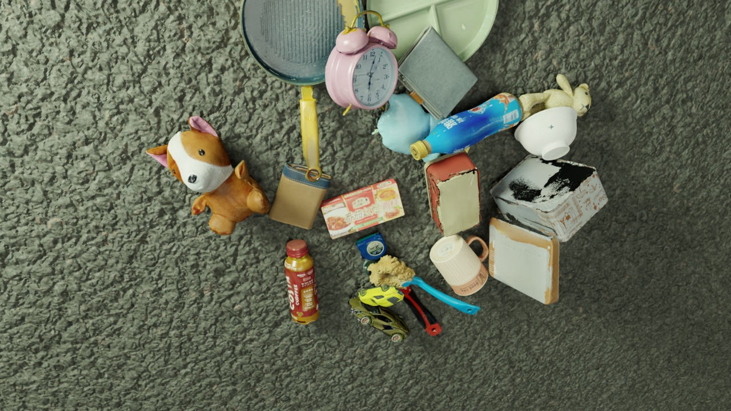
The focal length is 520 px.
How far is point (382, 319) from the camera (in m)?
1.092
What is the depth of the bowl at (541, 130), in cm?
98.1
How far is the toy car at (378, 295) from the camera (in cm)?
106.2
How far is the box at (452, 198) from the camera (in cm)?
99.0
